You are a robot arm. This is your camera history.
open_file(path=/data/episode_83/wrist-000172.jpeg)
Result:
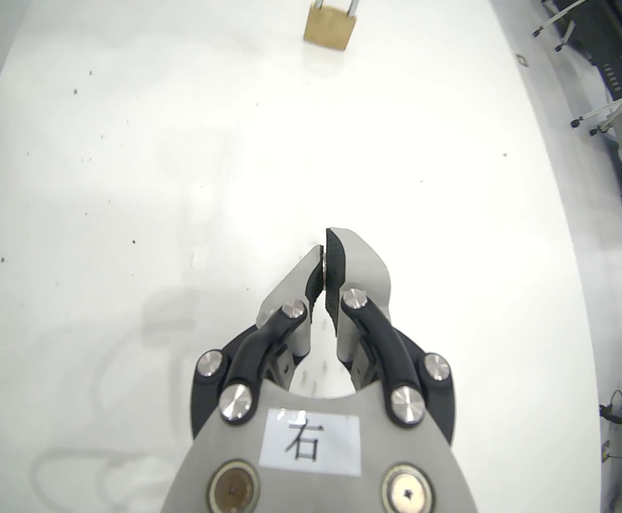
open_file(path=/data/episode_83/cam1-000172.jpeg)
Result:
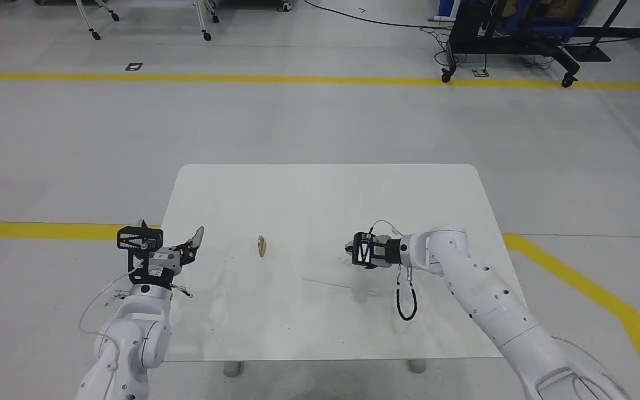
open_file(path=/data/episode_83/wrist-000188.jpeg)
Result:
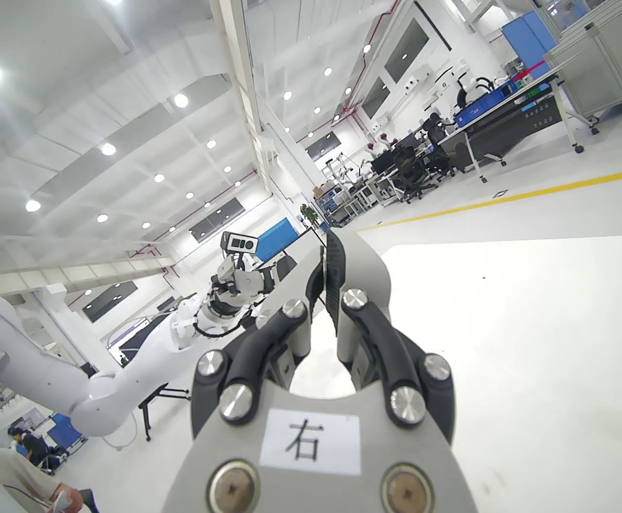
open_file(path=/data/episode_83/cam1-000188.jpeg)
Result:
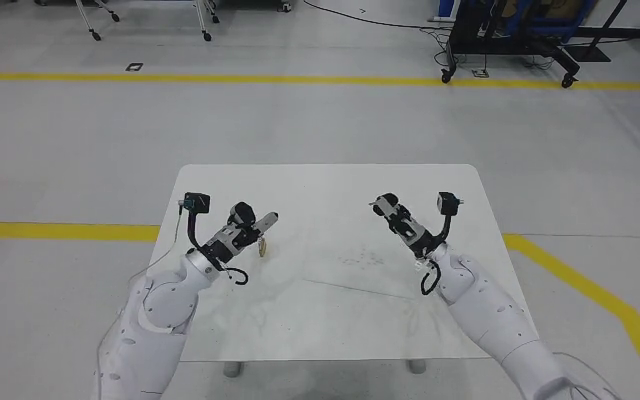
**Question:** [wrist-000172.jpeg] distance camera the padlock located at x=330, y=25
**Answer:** 21.3 centimetres.

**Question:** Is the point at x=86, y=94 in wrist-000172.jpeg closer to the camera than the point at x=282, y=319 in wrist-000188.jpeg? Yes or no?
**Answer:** No.

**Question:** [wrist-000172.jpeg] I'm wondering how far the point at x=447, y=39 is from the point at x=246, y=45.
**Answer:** 24.1 centimetres.

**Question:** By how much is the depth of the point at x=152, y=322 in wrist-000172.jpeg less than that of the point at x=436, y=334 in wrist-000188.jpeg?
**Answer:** 18.3 centimetres.

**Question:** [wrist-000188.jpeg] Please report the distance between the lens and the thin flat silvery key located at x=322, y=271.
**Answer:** 11.7 centimetres.

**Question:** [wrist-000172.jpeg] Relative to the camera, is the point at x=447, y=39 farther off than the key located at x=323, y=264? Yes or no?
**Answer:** Yes.

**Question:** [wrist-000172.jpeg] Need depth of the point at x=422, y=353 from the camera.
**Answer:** 7.4 centimetres.

